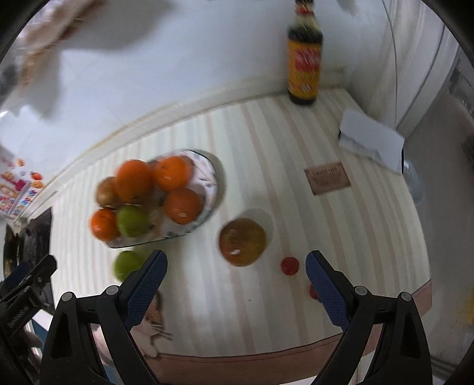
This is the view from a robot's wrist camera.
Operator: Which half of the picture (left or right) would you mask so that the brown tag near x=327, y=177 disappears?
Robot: right
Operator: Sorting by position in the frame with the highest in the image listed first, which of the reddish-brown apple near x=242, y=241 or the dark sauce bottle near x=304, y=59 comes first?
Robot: the dark sauce bottle
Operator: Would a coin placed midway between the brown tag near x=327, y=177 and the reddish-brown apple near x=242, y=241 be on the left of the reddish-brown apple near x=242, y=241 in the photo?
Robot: no
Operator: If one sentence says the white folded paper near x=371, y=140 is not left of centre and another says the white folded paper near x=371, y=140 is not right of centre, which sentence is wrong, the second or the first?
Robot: the second
